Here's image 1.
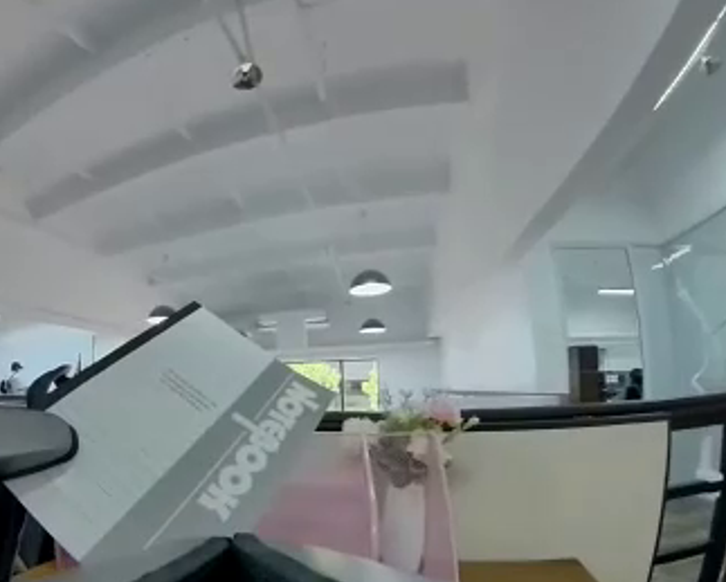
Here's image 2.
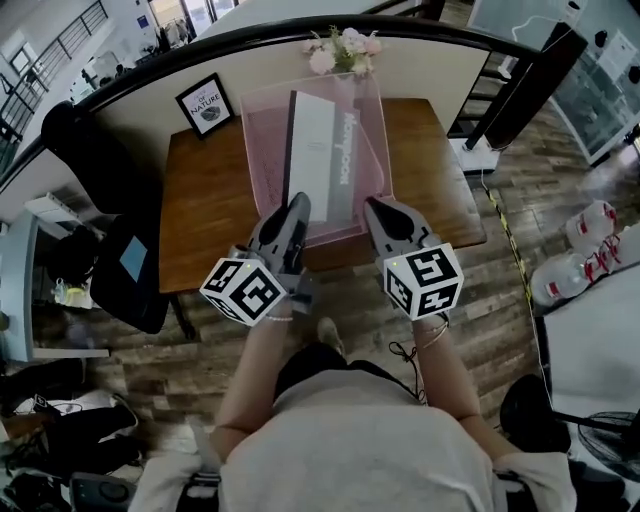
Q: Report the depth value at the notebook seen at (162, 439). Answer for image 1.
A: 14 cm.
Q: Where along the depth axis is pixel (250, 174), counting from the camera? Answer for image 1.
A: 387 cm.
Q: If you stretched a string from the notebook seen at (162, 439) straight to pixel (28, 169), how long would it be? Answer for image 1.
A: 453 cm.
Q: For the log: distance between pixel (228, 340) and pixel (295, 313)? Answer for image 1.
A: 661 cm.
